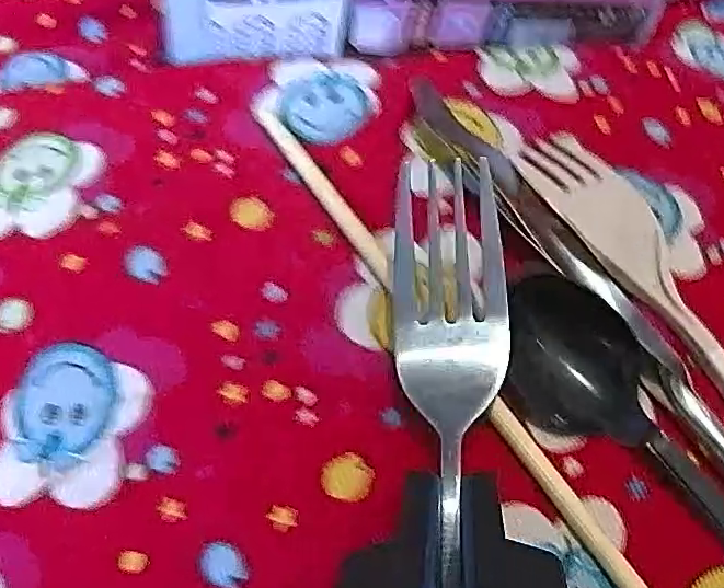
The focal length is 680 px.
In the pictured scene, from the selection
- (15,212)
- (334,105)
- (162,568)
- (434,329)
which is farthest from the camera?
(334,105)

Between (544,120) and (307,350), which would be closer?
(307,350)

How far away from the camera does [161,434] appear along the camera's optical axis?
137mm

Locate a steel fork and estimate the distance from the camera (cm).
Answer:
(450, 334), 14.3 cm

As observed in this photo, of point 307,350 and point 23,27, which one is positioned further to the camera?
point 23,27

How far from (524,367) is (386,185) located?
6.4cm

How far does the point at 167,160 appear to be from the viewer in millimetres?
180

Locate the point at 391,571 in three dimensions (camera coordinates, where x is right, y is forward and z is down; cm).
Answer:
(0.4, 9.3, 4.0)

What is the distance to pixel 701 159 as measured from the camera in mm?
196

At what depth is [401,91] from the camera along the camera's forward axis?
0.201 metres

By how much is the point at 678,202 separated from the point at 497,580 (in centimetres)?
14.2

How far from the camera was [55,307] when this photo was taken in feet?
0.498

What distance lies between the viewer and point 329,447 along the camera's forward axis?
13.8 cm

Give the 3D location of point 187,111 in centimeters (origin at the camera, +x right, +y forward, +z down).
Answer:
(-5.2, 19.1, -5.4)

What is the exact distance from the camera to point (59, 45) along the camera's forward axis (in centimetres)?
22.5

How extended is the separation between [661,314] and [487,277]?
0.049 meters

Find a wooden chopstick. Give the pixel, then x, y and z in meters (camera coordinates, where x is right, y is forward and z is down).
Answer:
(363, 235), at (0.000, 0.166, -0.014)

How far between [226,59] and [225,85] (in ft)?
0.045

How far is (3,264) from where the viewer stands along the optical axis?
15.7 centimetres
